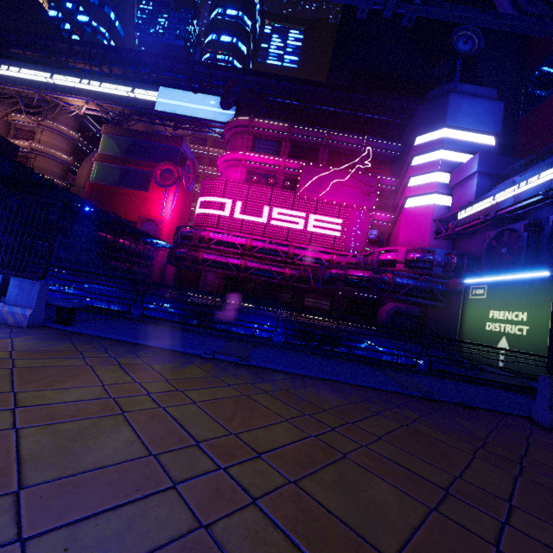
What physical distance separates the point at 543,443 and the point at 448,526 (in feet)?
13.0

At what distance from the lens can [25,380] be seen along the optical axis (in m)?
3.43

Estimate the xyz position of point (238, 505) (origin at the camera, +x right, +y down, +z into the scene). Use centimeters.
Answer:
(-28, 170, 204)

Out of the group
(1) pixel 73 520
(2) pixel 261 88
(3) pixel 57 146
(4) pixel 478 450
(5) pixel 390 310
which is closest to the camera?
(1) pixel 73 520

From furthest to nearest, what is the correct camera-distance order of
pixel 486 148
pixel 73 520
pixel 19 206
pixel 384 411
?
pixel 486 148, pixel 19 206, pixel 384 411, pixel 73 520

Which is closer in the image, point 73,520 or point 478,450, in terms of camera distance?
point 73,520

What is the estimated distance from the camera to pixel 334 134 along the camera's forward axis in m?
35.3

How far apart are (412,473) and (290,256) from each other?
29398mm

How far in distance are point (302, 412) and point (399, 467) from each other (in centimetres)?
141

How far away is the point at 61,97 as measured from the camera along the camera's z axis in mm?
43156

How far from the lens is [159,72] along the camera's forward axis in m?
42.2

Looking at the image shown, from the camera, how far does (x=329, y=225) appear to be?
110 ft

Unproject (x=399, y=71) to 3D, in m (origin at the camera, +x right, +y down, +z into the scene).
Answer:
(26.68, -44.46, 59.91)

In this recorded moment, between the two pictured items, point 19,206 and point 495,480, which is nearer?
point 495,480

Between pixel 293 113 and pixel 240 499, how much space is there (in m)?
48.8

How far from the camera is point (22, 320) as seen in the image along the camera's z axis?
5.81 m

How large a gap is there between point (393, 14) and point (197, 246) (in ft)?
179

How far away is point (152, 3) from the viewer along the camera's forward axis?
71000 millimetres

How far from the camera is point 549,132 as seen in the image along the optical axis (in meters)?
26.8

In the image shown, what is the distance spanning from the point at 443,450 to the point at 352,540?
2.43 m

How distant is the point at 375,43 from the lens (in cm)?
5484

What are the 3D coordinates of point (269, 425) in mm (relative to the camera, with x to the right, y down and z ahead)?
(-91, 1848, 3428)

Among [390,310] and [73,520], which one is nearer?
[73,520]
